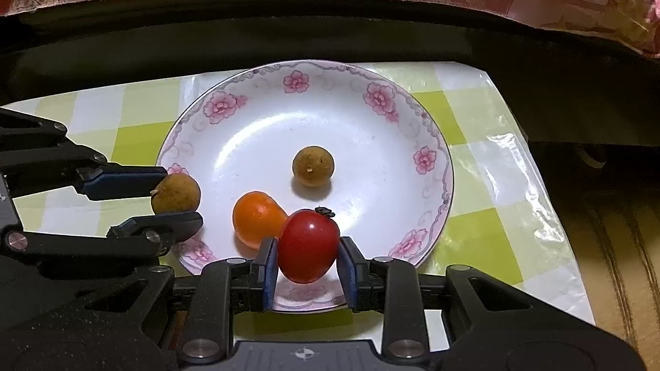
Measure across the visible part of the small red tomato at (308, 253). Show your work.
True span ≈ 3.2 cm
Opposite edges: (308, 209), (308, 283)
Span in pixels = 283 - 209 = 74 px
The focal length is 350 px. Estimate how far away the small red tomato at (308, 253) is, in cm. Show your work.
Distance from the camera = focal length * true span / span in pixels = 350 * 3.2 / 74 = 15.1 cm
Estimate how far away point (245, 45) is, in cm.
29.4
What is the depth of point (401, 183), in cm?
21.9
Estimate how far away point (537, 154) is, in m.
0.593
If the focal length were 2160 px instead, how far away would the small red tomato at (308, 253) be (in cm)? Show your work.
Distance from the camera = focal length * true span / span in pixels = 2160 * 3.2 / 74 = 93.4 cm
